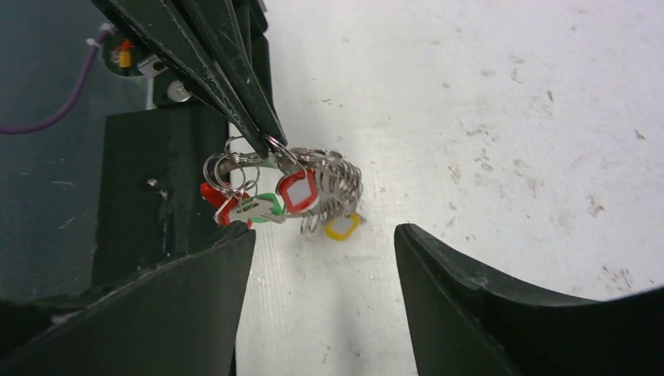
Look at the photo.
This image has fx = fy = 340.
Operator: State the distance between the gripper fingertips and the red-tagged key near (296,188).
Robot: ~1.3 inches
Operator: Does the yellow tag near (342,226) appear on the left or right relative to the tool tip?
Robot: right
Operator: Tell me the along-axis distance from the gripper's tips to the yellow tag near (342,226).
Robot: ~3.9 inches
